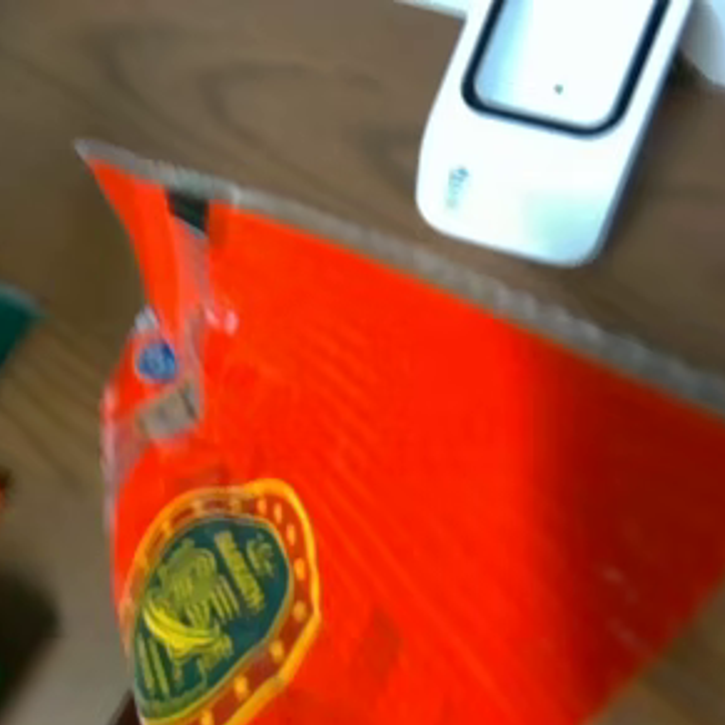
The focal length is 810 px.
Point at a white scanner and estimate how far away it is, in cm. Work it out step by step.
Position in the image: (561, 61)
Opposite edges: (446, 75), (640, 142)
Apparent size = sqrt((640 - 446)^2 + (142 - 75)^2) = 205 px
True size: about 8.9 cm
Distance = focal length * true size / apparent size = 810 * 8.9 / 205 = 35.2 cm
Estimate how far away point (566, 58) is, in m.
0.349
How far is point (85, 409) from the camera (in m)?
0.411
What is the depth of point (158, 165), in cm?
46.2
